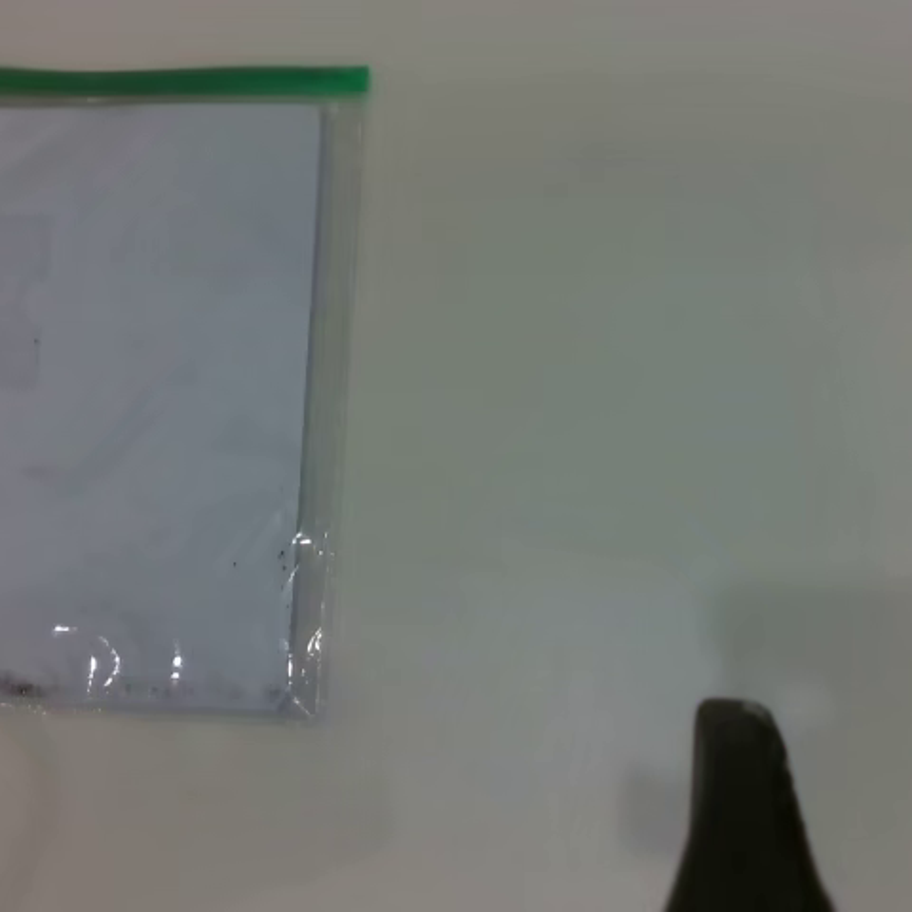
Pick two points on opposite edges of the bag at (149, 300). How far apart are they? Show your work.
Actual size: about 23.8 cm
Edge pixels: (148, 710), (151, 72)
Size in the image = sqrt((151 - 148)^2 + (710 - 72)^2) = 638 px
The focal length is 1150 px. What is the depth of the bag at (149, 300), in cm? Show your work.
Depth = focal length * actual size / size in the image = 1150 * 23.8 / 638 = 42.9 cm
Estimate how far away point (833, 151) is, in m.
0.419
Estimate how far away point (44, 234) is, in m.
0.434
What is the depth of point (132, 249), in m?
0.431
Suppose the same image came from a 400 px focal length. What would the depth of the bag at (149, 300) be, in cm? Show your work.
Depth = focal length * actual size / size in the image = 400 * 23.8 / 638 = 14.9 cm
